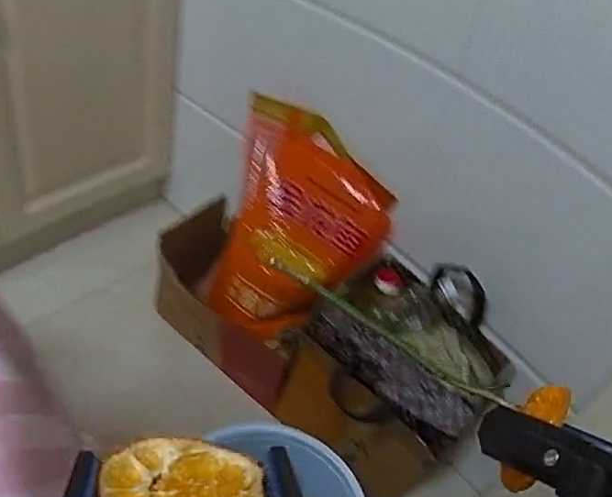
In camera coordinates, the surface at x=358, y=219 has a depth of 0.868 m.
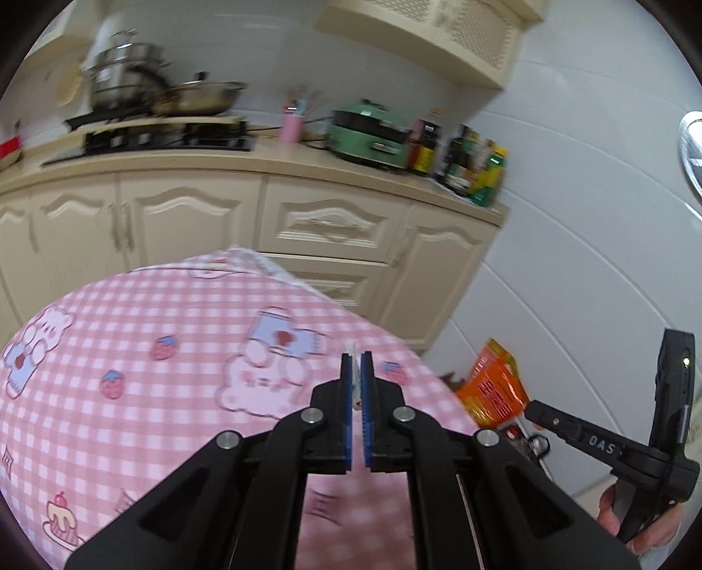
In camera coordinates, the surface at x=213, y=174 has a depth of 0.536 m.
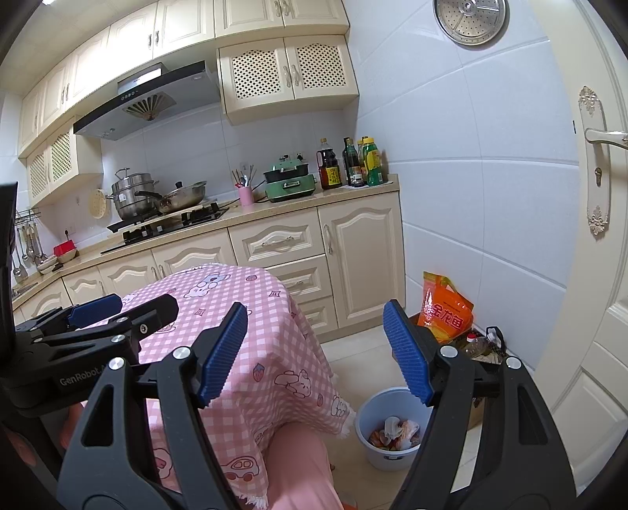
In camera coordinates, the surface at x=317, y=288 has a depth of 1.172 m.
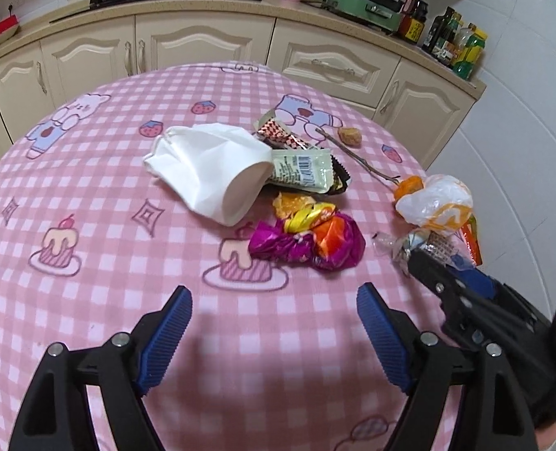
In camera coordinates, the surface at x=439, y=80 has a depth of 0.640 m.
